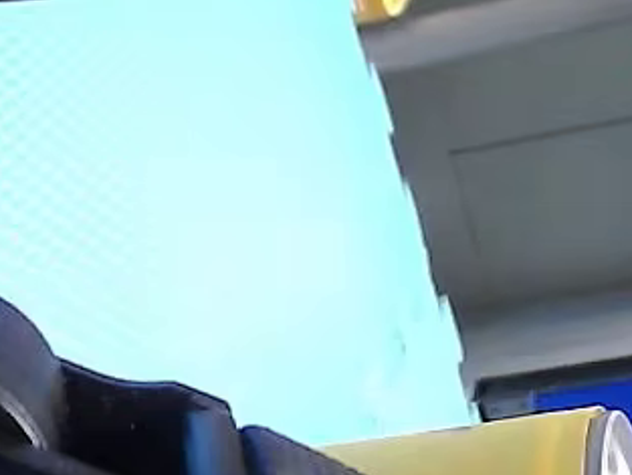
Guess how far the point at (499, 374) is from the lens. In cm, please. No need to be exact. Approximately 223 centimetres.
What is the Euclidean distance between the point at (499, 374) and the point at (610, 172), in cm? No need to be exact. Estimated: 40 centimetres.
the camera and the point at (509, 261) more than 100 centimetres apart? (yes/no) Yes
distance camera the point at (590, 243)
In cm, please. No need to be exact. About 211 centimetres.
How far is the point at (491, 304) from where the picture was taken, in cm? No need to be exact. About 219 centimetres.
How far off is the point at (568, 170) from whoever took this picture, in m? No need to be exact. 2.07 metres, roughly.
